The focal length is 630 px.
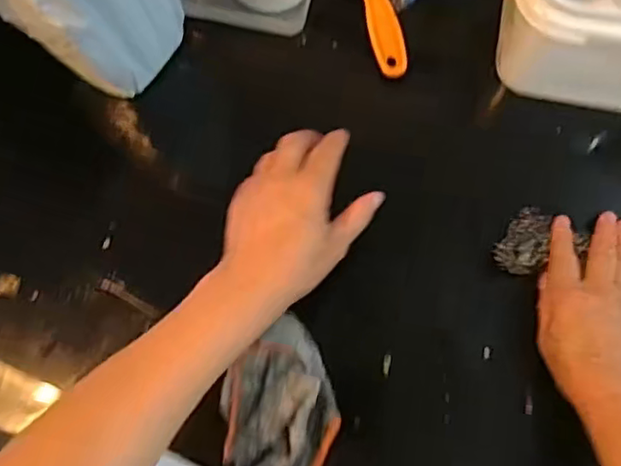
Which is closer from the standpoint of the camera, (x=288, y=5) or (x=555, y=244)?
(x=555, y=244)

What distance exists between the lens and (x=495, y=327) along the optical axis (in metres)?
0.519

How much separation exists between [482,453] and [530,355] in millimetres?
86

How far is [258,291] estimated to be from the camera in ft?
1.361

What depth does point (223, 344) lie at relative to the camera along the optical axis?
399 millimetres

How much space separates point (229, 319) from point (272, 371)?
0.262 ft

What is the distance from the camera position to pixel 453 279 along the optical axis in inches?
21.10

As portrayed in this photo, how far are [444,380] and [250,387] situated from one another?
0.534 feet

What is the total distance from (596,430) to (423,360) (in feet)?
0.472

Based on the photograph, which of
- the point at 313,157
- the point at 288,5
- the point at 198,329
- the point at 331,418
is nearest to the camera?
the point at 198,329

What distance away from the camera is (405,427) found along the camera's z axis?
0.526m

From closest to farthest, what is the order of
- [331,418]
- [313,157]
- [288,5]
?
[313,157], [331,418], [288,5]

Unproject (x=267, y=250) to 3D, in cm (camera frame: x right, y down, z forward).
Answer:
(-2.9, 1.2, 42.9)

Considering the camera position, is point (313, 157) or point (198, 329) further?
point (313, 157)

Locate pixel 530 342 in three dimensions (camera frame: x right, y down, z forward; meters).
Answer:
(0.177, 0.088, 0.512)

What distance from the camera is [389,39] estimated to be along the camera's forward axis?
1.897 ft

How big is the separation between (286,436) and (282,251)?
0.471ft

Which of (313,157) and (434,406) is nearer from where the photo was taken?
(313,157)

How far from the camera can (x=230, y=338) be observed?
0.401m

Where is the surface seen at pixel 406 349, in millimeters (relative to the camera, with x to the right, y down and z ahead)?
(81, 98, 539)

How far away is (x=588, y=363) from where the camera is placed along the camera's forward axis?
1.491 feet

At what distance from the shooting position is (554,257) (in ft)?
1.662

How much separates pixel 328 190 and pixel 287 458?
201 millimetres
